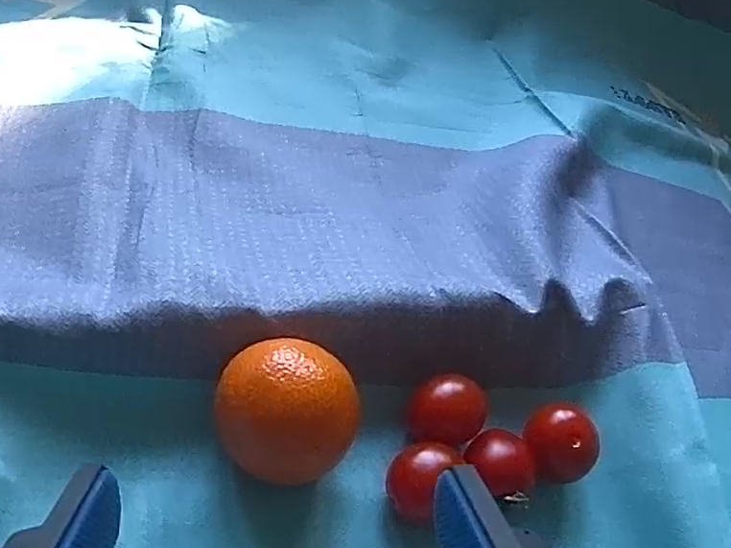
width (the orange seen at column 286, row 401): 4 centimetres
